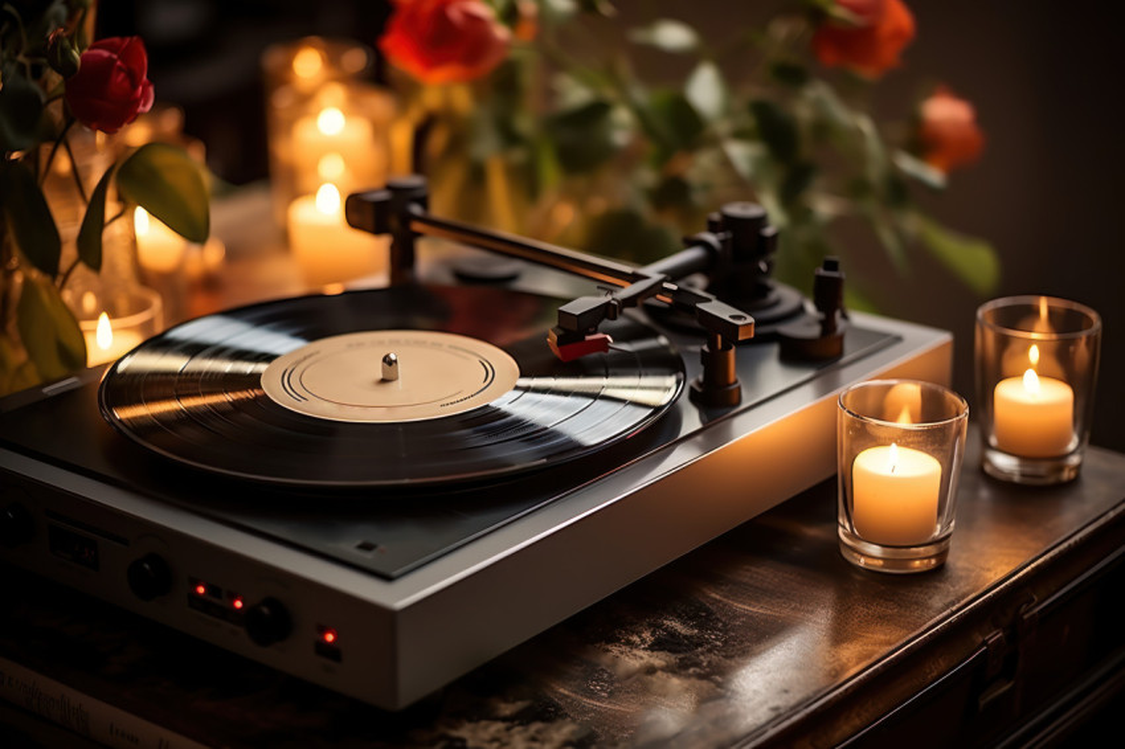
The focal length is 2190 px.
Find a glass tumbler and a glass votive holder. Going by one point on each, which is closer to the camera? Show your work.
Glass tumbler: at (1035, 387), depth ≈ 119.8 cm
Glass votive holder: at (899, 473), depth ≈ 108.1 cm
Compare the depths: 108.1 < 119.8
Closer: glass votive holder
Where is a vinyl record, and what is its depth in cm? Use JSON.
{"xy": [384, 389], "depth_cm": 109.9}
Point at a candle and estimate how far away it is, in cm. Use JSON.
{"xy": [330, 241], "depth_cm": 149.9}
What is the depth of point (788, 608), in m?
1.07
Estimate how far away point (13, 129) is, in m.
1.12
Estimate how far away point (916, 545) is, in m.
1.10
